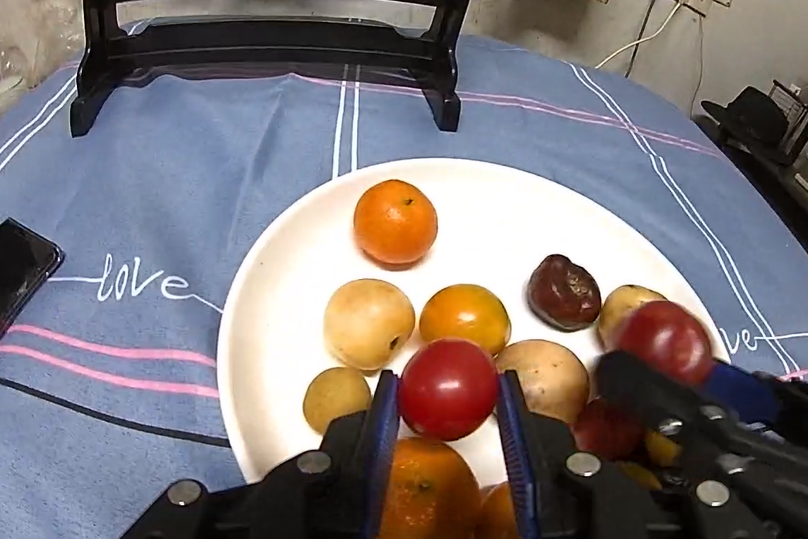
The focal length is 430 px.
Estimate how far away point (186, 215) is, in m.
0.215
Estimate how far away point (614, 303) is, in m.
0.218
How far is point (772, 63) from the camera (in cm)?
103.2
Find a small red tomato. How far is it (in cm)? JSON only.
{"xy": [448, 385], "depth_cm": 10.6}
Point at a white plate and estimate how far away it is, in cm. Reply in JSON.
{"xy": [503, 219], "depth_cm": 26.6}
